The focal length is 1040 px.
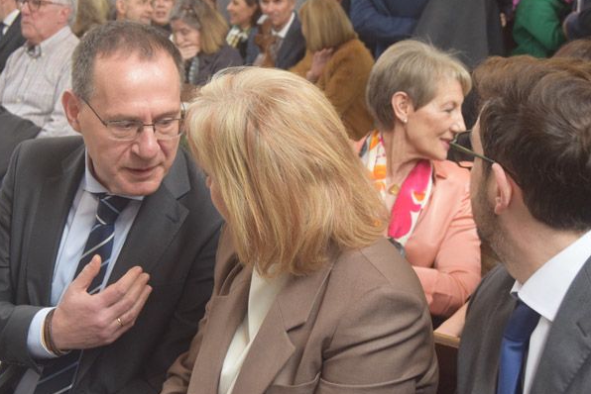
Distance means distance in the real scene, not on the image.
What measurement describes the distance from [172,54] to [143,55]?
8 centimetres

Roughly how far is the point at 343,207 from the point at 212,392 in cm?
47

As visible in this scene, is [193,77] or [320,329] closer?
[320,329]

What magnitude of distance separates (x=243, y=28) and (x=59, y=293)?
652cm

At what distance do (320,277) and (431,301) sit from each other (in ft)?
3.32

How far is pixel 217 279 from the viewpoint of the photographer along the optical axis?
7.32 ft

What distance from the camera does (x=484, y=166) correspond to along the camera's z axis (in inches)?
70.9

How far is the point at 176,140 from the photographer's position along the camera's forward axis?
8.04ft

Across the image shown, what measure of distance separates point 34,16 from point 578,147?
4.54m

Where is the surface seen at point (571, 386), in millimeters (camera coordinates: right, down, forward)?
(430, 296, 1640)

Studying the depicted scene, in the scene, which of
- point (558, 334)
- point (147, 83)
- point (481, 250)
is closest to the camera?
point (558, 334)

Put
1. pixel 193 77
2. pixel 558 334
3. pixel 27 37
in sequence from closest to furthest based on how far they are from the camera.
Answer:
pixel 558 334 < pixel 27 37 < pixel 193 77

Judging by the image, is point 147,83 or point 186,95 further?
point 186,95

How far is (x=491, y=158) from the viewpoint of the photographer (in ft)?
5.81

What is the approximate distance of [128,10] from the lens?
8634 millimetres

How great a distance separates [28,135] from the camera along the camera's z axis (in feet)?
17.6

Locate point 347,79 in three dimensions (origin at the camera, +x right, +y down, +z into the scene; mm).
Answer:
(301, -681, 6040)

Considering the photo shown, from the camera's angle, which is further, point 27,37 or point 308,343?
point 27,37

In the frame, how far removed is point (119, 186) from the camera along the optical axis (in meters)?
2.45

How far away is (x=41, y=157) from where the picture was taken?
2.62m

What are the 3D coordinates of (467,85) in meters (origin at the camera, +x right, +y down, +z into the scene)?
(0.58, -0.38, 3.52)

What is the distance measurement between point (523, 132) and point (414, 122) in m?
1.69

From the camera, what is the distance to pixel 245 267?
7.00 feet
